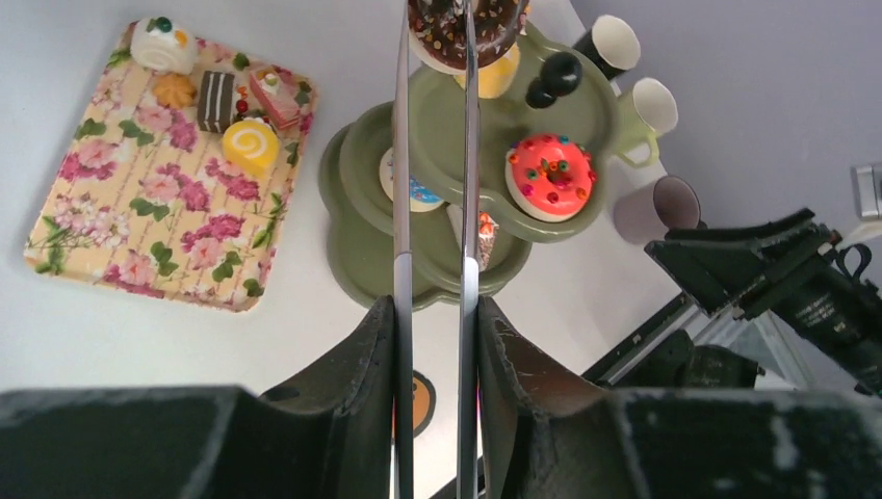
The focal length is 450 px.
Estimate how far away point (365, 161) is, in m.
0.42
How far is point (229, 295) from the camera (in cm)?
47.7
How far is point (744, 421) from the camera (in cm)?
3.3
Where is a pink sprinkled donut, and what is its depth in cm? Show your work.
Pixel: (549, 174)
Edges: (551, 134), (551, 221)
Size in the image = 221 − 134 = 87 px
Actual size ≈ 6.5 cm
Depth = focal length × actual size / size in the image = 450 × 6.5 / 87 = 33.6 cm
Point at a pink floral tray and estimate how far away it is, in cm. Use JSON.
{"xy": [157, 228], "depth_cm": 46.5}
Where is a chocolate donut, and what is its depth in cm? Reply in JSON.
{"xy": [430, 33], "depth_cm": 22.3}
